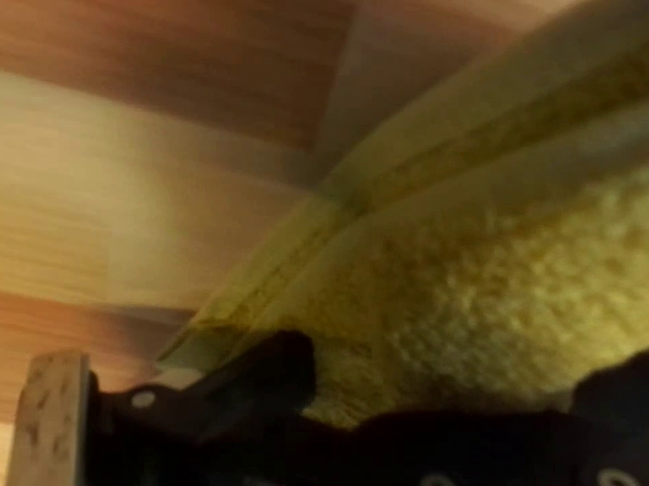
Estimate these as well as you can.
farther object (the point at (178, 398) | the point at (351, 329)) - The point at (351, 329).
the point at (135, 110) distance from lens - 4 inches.
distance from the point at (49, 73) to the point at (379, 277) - 3 inches.
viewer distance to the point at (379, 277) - 4 inches.
